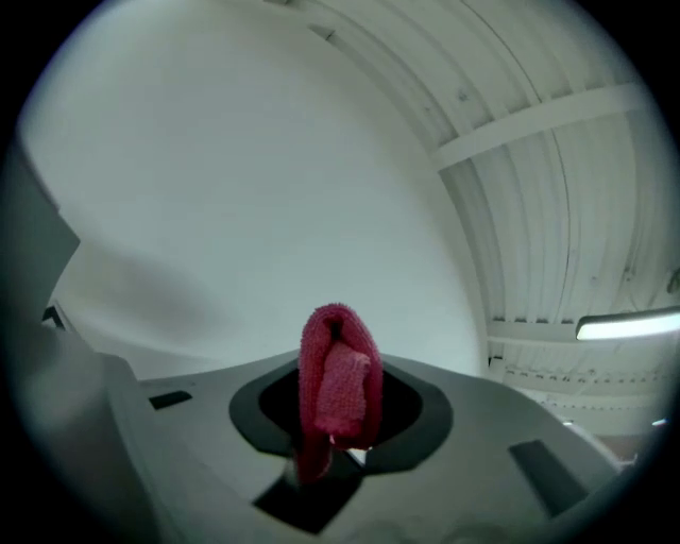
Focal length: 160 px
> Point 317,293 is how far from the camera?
295 millimetres
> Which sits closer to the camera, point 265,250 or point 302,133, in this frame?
point 265,250
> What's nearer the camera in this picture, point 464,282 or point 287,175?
point 287,175
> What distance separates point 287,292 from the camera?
263 millimetres
